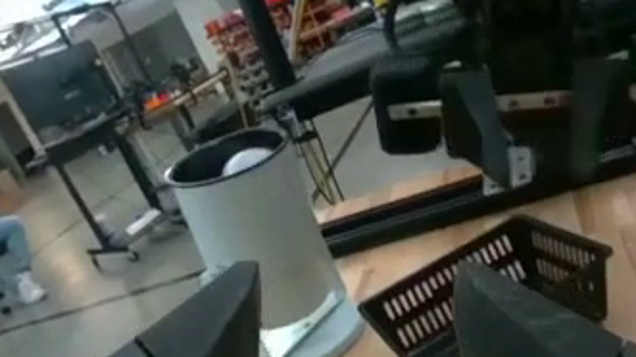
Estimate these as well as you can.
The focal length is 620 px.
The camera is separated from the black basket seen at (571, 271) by 438 millimetres.
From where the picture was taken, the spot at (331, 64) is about 1118 millimetres away.
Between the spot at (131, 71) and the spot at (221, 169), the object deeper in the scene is the spot at (131, 71).
